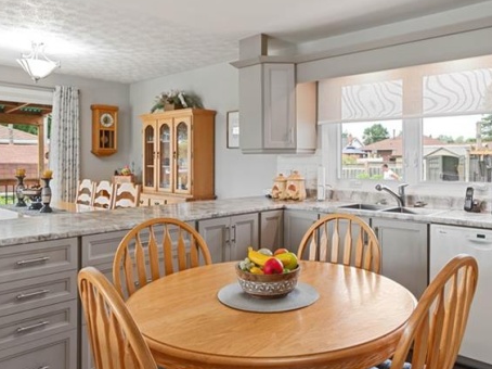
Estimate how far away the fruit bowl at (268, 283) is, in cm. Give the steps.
Endpoints: (237, 280), (297, 282)
Actual span ≈ 21.7 cm
Apparent span = √((297 − 237)² + (282 − 280)²) = 60 px
Focal length ≈ 420 px
Depth = focal length × actual span ÷ apparent span = 420 × 21.7 ÷ 60 = 151.9 cm
